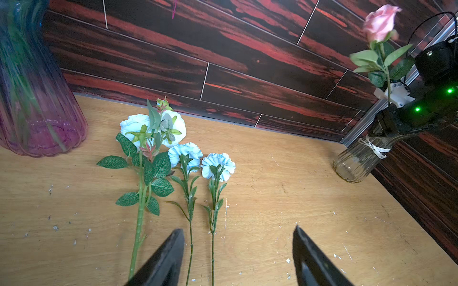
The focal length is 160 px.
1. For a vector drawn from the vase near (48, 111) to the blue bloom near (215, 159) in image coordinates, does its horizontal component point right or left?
right
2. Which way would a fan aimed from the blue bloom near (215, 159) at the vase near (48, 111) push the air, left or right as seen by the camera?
left
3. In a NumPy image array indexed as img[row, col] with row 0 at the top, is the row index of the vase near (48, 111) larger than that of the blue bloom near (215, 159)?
no
